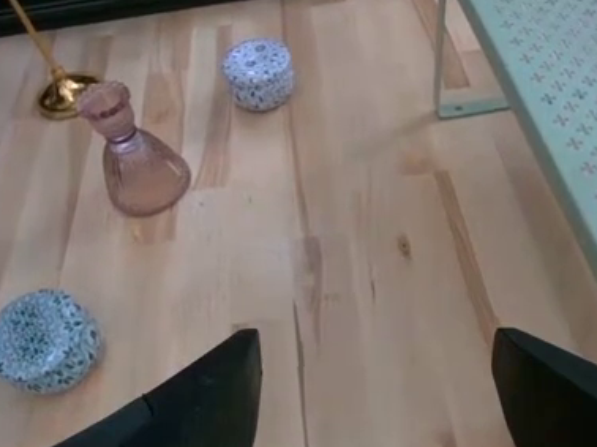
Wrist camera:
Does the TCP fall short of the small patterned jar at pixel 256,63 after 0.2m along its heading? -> Yes
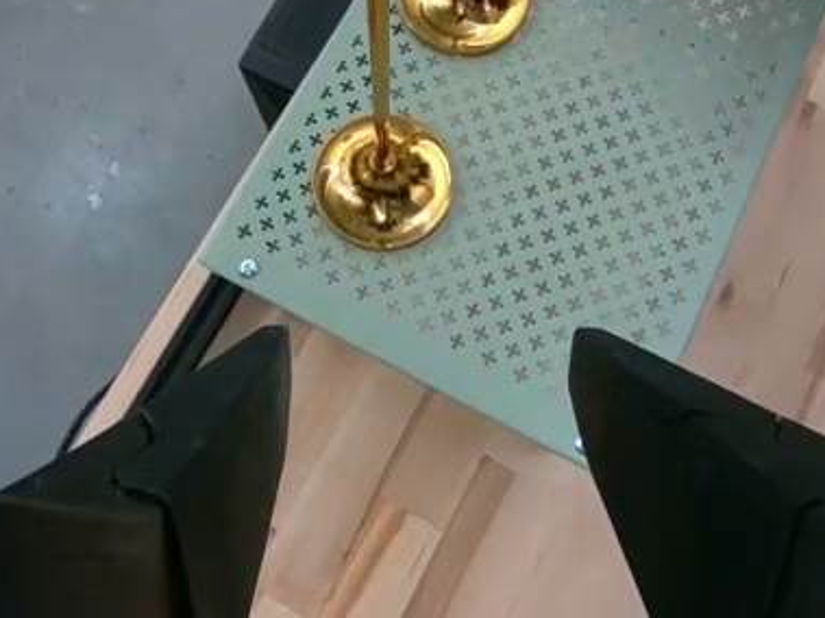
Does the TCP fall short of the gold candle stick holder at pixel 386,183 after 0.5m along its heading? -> No
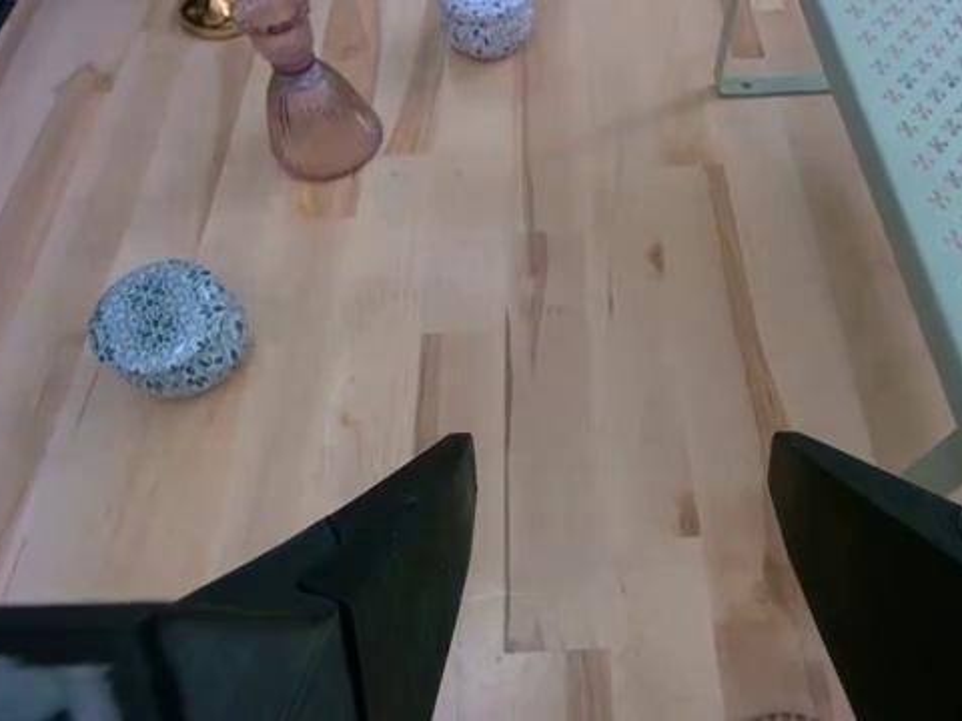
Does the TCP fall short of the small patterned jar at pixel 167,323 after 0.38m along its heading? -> No
